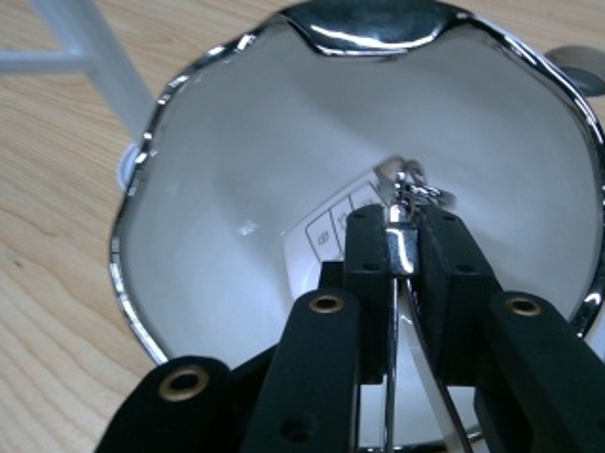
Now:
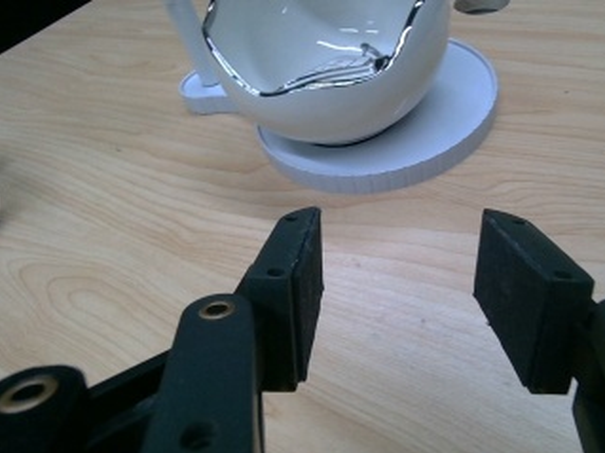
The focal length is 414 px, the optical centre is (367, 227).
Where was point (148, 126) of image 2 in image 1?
[70, 221]
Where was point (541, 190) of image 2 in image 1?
out of view
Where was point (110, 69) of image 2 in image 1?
[32, 82]
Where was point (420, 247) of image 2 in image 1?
out of view
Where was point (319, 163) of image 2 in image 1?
hidden
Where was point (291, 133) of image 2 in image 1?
hidden
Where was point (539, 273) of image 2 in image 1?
on the gripper
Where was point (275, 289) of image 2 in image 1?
on the gripper
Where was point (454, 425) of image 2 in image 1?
out of view
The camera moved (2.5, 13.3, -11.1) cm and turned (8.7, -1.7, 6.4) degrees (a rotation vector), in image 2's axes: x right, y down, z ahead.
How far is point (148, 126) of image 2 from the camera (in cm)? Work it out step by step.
Same point in image 1: (70, 221)
Lens distortion: small
Corrected for the turn = (70, 221) rotated by (-8.7, 1.7, -6.4) degrees = (89, 316)
Disparity in y = 316 - 126 = 190 px
Pixels from centre = 316 - 227 = 89 px
Depth = (focal length × move down - pixels from centre × move ahead) / disparity = (414 × 13.3 - 89 × (-11.1)) / 190 = (5506.2 - (-987.9)) / 190 = 6494.1 / 190 = 34.2 cm
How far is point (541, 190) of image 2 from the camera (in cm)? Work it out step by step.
Same point in image 1: out of view, so can't triangulate
Depth by eye ≈ 22.5 cm
